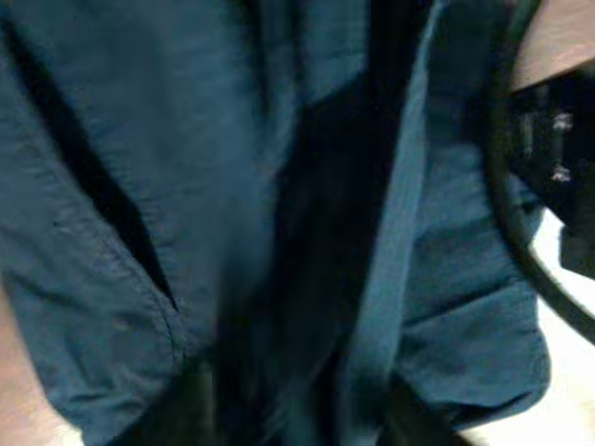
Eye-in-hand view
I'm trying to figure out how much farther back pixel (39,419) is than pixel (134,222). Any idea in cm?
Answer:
3.3 centimeters.
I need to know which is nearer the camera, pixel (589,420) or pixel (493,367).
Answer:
Pixel (493,367).
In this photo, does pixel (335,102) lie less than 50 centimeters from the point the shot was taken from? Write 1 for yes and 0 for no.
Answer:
1
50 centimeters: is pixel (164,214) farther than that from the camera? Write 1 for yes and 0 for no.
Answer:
0
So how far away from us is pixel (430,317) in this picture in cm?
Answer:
21.8 centimeters.
